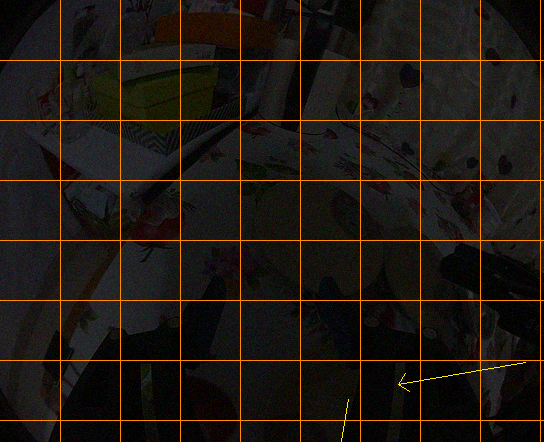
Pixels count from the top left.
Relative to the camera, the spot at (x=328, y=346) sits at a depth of 5.7 in.
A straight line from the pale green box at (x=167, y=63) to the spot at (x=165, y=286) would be 11.1 in long.
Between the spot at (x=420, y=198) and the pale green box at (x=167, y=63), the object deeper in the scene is the spot at (x=420, y=198).
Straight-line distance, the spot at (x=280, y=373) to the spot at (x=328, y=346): 1.7 in.
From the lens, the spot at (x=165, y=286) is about 6.3 in away.
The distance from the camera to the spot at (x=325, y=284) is 4.2 in.
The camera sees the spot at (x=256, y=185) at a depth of 10.0 in.
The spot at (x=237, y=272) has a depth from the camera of 7.2 in.
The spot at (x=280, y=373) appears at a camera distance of 5.4 in.
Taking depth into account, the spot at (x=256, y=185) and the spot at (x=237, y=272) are 4.6 in apart.
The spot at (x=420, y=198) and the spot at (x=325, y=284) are 15.5 in apart.
